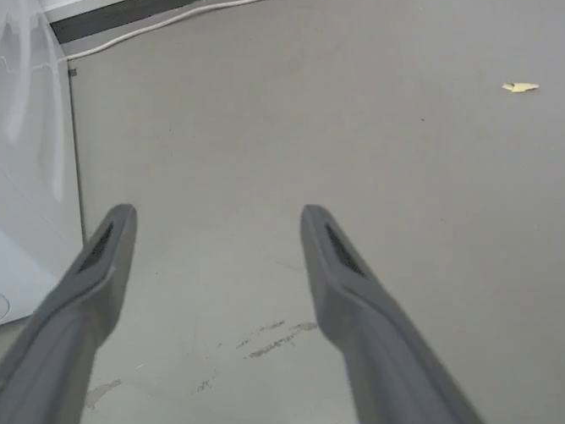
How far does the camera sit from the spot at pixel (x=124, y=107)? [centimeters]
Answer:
about 60.6 cm
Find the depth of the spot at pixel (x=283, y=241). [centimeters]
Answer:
about 48.3 cm
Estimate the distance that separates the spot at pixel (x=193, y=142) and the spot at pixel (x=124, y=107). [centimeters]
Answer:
about 14.2 cm
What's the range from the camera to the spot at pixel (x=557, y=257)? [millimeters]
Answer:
about 470 mm
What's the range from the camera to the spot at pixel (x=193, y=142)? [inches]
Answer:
about 22.2 in
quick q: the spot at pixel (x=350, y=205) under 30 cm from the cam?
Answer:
nope
